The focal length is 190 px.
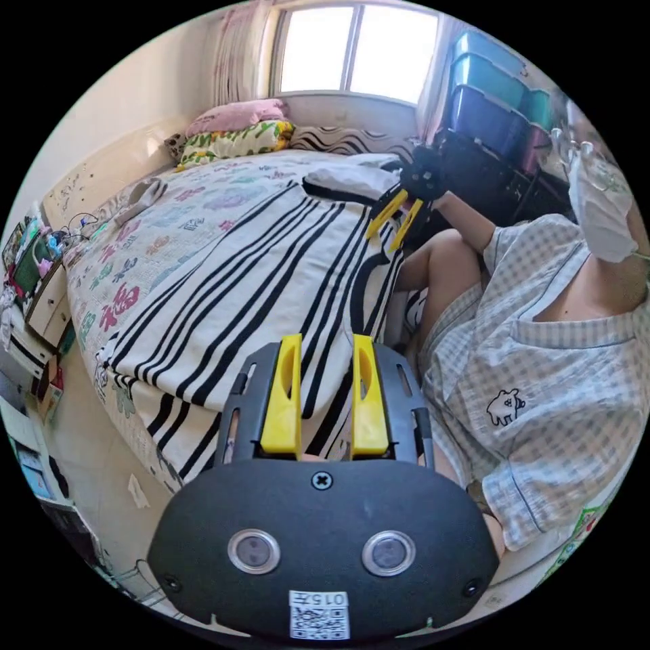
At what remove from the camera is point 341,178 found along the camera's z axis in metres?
0.418

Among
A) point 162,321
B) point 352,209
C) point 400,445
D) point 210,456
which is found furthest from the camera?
point 352,209

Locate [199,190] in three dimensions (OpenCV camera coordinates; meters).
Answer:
(-0.487, -0.531, 0.495)

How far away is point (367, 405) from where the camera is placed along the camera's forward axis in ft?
0.245

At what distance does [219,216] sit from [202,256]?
0.164 metres

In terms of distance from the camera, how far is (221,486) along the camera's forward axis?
4.0cm

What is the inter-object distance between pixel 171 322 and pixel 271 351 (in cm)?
22.6

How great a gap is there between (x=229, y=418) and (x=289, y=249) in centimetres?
28.4

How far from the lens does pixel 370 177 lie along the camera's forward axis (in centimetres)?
44.8

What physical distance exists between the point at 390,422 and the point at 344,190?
555mm

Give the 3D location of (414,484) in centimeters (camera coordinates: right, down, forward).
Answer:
(2.6, 4.5, 4.2)

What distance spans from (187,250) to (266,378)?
0.392m

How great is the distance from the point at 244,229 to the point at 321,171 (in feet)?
0.952

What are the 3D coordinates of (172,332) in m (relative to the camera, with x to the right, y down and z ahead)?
(-0.214, 0.001, 0.208)

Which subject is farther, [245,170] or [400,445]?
[245,170]

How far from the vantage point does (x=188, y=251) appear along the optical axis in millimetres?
305

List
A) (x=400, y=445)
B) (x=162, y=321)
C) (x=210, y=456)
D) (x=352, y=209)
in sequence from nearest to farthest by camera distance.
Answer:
(x=400, y=445) → (x=210, y=456) → (x=162, y=321) → (x=352, y=209)

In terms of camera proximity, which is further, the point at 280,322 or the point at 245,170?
the point at 245,170

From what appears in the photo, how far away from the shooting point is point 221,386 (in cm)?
17.1

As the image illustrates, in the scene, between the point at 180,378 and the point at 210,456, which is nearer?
the point at 210,456

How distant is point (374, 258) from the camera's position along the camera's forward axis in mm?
329

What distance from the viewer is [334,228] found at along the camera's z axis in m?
0.349

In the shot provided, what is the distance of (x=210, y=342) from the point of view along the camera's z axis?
203 mm
